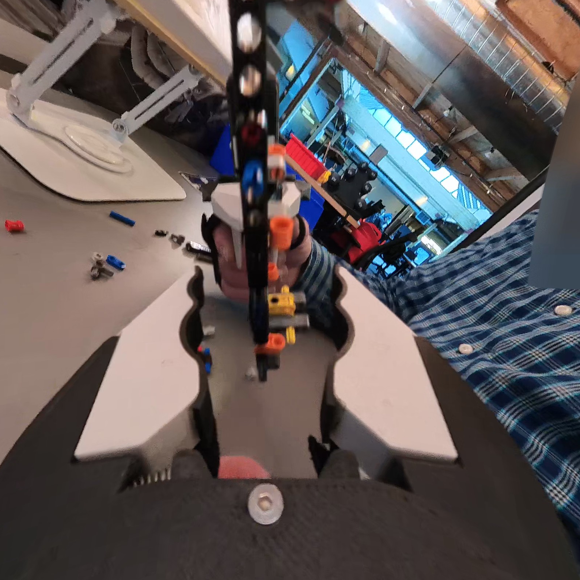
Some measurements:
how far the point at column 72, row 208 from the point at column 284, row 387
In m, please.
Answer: 0.253 metres.
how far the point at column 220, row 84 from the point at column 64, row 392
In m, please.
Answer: 0.426 metres.
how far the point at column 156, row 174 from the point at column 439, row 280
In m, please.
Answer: 0.429 metres.
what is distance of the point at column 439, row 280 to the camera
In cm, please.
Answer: 42.8 centimetres.
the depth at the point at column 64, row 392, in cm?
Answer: 6.8 centimetres.
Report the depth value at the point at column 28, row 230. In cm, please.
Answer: 19.8 centimetres.
